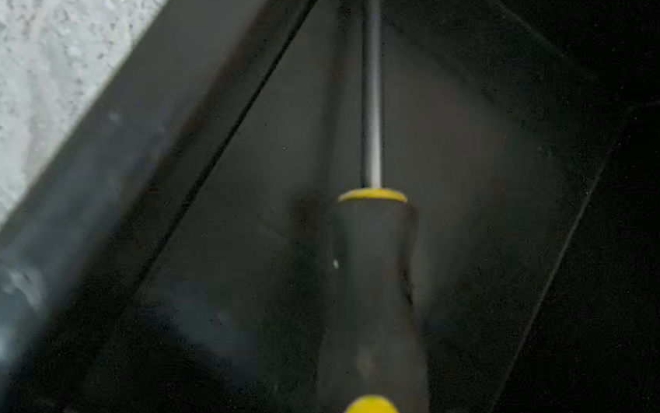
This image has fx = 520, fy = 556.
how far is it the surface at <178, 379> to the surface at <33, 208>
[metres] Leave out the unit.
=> 0.08
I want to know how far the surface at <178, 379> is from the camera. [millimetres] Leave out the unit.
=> 142
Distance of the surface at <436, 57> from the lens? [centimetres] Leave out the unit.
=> 15
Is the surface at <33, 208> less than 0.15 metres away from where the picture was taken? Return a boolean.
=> true
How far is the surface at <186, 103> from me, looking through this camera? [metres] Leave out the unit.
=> 0.07
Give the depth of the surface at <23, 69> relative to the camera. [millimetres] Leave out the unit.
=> 133
